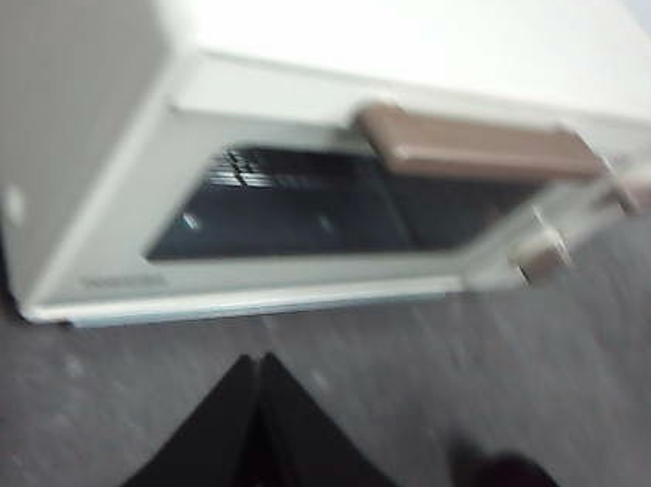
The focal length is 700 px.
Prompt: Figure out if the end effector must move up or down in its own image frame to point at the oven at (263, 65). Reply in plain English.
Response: Looks like up.

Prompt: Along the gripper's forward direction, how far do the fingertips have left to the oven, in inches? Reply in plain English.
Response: I'd say 4.7 in.

